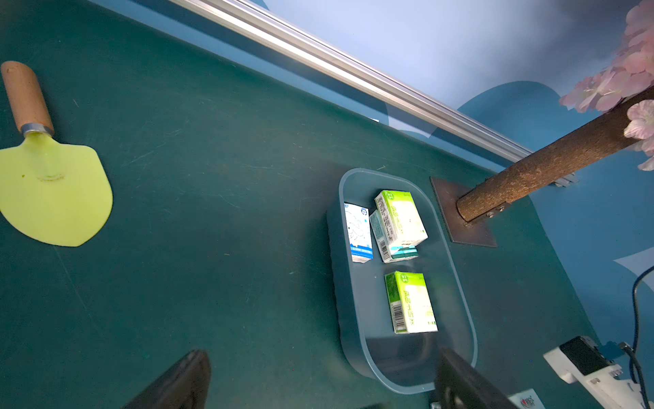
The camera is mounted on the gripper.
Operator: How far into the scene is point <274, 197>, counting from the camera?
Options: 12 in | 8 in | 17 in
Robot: 12 in
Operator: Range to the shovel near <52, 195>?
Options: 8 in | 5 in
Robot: 8 in
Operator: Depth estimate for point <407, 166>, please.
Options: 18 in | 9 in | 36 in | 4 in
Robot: 18 in
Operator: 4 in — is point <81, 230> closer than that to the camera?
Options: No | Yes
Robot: No
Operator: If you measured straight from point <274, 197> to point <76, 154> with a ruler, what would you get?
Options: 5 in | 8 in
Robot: 8 in
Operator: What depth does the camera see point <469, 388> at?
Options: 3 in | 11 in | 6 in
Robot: 3 in
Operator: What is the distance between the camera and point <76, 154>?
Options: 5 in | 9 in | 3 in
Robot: 9 in
